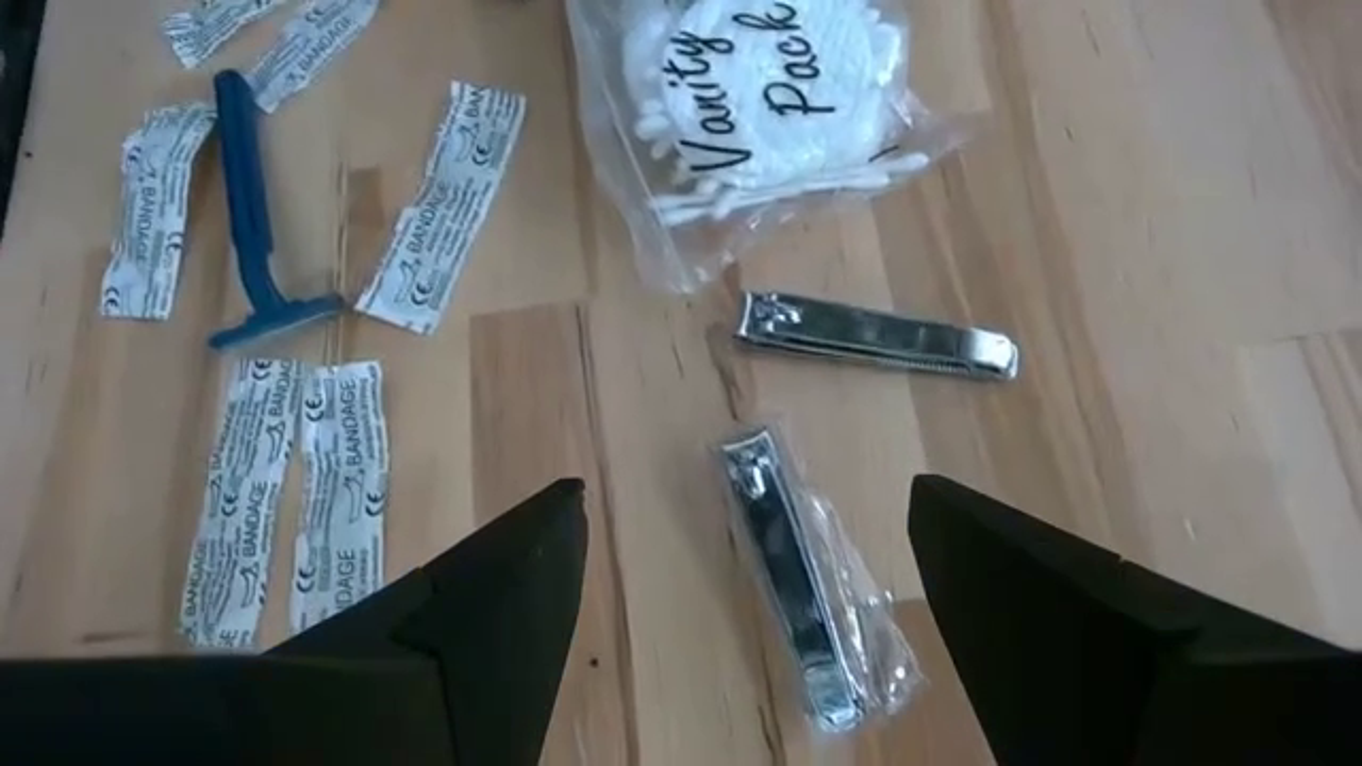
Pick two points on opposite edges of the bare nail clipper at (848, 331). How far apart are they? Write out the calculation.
Physical size ~ 7.8 cm
Edge pixels: (740, 315), (1017, 358)
Size in the image = sqrt((1017 - 740)**2 + (358 - 315)**2) = 280 px
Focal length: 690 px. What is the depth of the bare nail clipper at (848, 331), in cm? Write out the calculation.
Distance = focal length * physical size / size in the image = 690 * 7.8 / 280 = 19.2 cm
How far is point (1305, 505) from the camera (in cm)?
17.5
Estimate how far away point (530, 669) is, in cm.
7.9
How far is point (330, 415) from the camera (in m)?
0.216
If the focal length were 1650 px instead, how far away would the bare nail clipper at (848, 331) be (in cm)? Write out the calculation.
Distance = focal length * physical size / size in the image = 1650 * 7.8 / 280 = 46.0 cm
